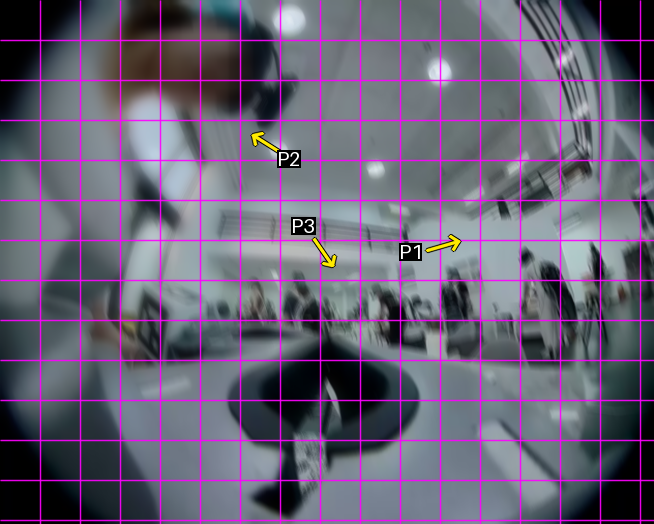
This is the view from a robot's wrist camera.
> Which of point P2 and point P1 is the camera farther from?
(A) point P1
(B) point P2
(B)
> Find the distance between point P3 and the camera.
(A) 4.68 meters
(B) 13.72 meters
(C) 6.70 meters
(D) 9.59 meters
(A)
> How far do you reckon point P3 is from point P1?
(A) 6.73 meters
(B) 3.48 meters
(B)
